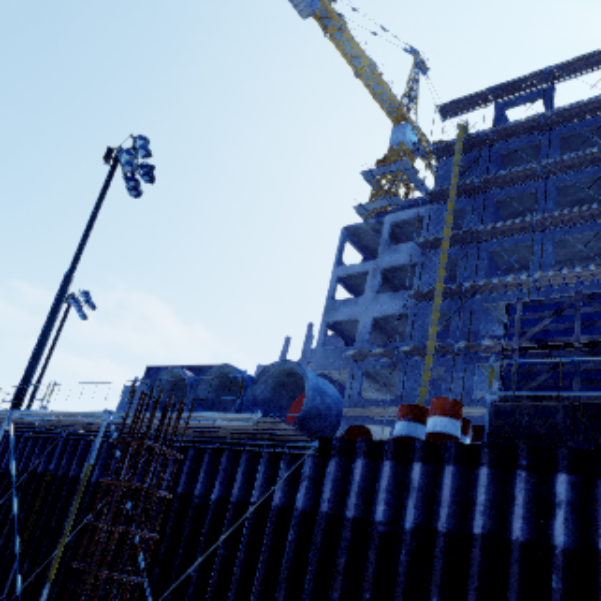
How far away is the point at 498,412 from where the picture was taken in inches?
364

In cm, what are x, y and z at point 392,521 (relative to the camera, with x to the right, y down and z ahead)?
(133, 324, 862)

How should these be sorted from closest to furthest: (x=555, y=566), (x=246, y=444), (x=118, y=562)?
(x=118, y=562) → (x=555, y=566) → (x=246, y=444)

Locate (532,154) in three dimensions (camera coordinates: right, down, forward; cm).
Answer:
(1623, -1011, 4294)

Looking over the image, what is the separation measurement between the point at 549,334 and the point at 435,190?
3434 centimetres

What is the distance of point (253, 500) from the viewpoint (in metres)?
10.2

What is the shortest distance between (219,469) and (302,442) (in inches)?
79.1

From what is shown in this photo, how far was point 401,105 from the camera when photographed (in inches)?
2653

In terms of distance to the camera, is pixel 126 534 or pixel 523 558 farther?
pixel 523 558

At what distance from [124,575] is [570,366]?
22.6 feet

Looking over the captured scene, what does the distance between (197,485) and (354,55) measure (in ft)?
195

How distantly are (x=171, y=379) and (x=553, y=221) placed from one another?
97.3 ft

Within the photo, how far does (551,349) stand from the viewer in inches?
371

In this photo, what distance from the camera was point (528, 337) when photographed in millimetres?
9603

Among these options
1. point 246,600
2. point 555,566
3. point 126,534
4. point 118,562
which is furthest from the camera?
point 246,600

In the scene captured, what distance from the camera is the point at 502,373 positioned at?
9628mm

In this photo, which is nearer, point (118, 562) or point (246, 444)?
point (118, 562)

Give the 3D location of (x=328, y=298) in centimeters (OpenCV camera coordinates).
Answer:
(212, -3, 4609)

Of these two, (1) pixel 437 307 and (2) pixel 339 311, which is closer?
(1) pixel 437 307

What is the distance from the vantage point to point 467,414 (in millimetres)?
33963

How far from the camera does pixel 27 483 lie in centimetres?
1498

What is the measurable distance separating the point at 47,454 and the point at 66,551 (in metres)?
2.96

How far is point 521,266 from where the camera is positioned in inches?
1620
